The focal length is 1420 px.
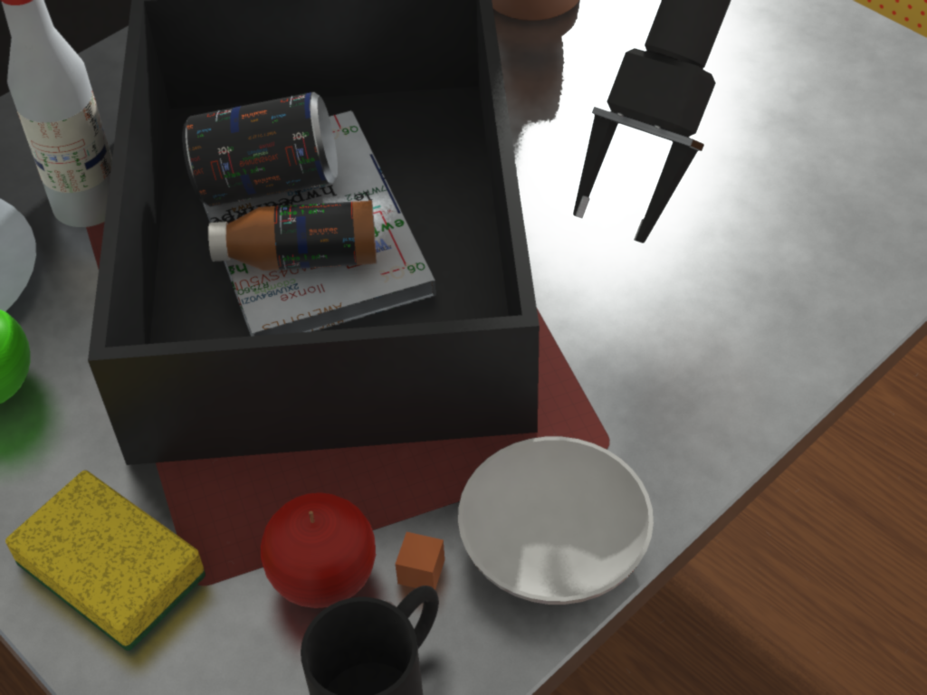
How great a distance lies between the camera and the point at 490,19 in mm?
1156

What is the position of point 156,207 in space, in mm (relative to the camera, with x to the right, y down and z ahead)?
(-254, -115, 1169)

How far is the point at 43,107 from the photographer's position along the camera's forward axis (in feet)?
3.565

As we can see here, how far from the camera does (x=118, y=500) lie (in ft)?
3.188

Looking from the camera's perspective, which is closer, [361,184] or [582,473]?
[582,473]

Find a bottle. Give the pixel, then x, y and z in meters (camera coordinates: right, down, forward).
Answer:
(298, 236), at (-0.126, -0.085, 1.081)

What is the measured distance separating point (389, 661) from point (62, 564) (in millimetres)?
228

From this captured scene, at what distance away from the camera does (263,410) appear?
992 mm

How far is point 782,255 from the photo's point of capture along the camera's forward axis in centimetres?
114.3

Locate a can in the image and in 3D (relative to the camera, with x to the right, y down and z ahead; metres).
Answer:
[260, 149], at (-0.159, -0.155, 1.108)

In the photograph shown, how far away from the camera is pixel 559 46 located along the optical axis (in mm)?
1321

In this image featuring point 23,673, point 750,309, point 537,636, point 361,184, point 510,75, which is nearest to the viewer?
point 537,636

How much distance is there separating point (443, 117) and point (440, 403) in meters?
0.354

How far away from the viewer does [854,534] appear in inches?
67.48

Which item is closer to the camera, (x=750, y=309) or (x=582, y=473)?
(x=582, y=473)

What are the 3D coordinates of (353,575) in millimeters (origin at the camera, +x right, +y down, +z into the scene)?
(-71, 147, 912)

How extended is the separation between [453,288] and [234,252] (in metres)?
0.174

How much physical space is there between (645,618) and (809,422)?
0.668 m

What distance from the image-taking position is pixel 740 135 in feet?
4.055
